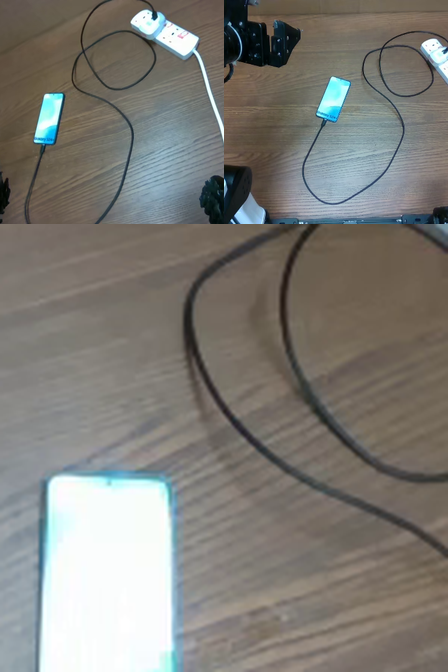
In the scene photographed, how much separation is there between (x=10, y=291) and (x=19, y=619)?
0.206 m

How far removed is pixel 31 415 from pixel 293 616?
0.196m

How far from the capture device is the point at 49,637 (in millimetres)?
539

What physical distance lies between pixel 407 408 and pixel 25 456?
0.838 feet

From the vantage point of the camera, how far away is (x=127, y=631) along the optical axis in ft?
1.812

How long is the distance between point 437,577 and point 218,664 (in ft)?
0.500

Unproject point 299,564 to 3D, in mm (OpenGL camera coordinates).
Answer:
(44, -69, -603)

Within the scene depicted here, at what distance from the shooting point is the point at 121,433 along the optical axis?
0.600m

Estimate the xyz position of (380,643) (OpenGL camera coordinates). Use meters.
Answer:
(0.091, -0.114, -0.600)

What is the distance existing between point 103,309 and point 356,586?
233 millimetres

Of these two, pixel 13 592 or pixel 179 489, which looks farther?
pixel 179 489

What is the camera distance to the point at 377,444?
645mm

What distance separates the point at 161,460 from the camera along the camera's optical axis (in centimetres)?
60.1

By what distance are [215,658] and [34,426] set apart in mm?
171

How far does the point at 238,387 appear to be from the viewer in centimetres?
63.2

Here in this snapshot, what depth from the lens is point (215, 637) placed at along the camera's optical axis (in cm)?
57.3

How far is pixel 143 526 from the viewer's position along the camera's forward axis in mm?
575

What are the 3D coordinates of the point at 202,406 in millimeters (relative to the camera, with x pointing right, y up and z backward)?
(-14, 27, -620)

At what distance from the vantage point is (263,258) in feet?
2.203
